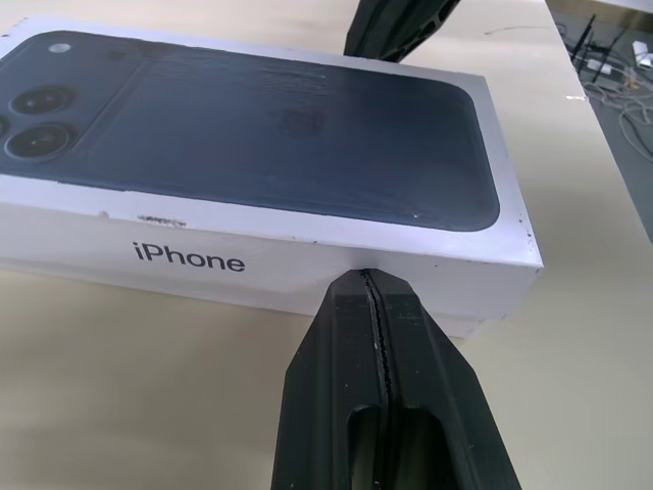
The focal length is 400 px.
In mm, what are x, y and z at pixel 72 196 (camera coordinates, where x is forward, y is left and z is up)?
(97, 62, 12)

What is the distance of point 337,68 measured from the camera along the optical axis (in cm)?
14.6

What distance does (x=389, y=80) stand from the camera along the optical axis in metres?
0.145

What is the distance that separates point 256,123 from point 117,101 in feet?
0.143

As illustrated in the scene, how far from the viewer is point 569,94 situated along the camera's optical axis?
0.261 meters

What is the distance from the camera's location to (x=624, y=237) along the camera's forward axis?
182mm

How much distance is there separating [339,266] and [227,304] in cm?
4.7

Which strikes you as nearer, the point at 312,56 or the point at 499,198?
the point at 499,198

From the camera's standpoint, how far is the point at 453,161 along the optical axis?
117mm

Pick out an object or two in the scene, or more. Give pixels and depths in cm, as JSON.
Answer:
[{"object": "lid", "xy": [256, 134], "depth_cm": 11.6}]

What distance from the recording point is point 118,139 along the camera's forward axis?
4.34 inches

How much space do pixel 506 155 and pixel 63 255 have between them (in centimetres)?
13.5

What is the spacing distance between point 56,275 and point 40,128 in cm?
4.6

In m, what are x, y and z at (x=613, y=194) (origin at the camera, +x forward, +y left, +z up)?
(0.201, -0.145, 0.027)

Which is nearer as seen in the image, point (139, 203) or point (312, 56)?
point (139, 203)

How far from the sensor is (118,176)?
0.100 metres

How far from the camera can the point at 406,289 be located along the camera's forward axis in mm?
83
